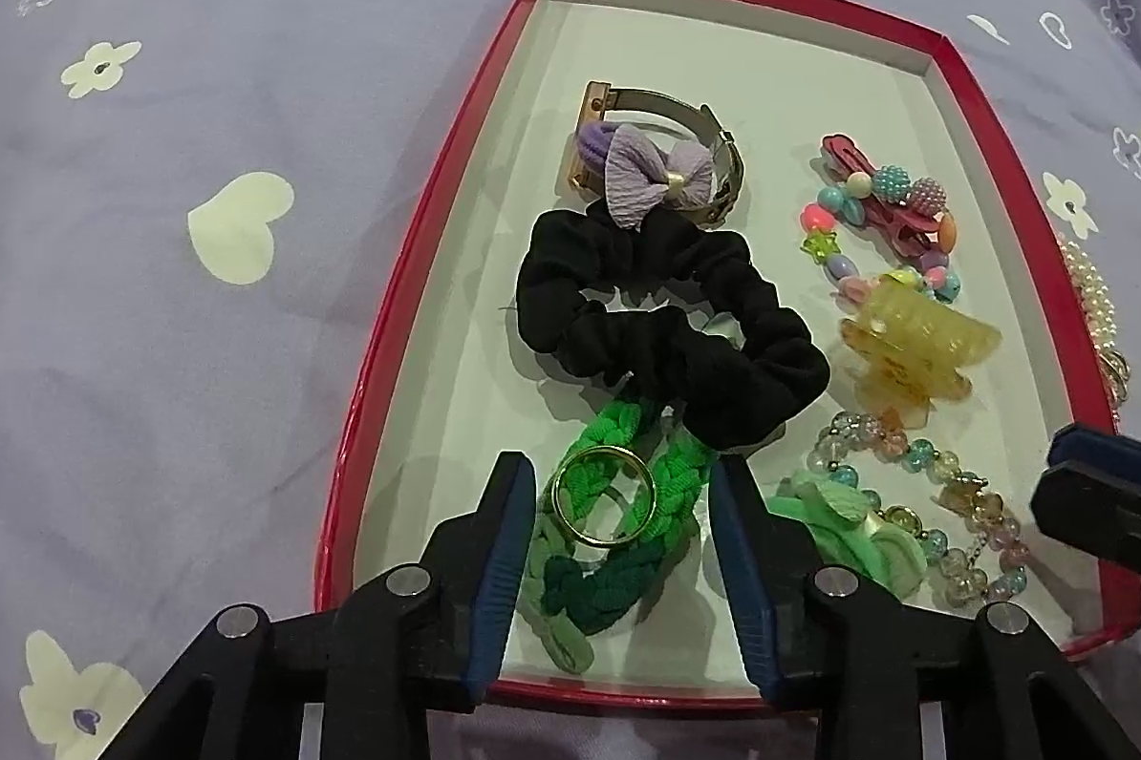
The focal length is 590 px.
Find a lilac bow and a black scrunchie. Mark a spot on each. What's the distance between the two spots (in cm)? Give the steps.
Lilac bow: pixel (645, 178), depth: about 16.7 cm
Black scrunchie: pixel (741, 393), depth: about 12.9 cm
Offset in the image plane: about 6.1 cm
Depth offset = 16.7 - 12.9 = 3.8 cm
Distance = sqrt(offset in the image plane^2 + depth offset^2) = sqrt(6.1^2 + 3.8^2) = 7.2 cm
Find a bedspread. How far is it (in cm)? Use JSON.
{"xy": [157, 157], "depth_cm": 15.7}
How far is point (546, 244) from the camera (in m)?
0.155
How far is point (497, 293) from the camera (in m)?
0.166
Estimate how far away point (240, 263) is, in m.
0.147
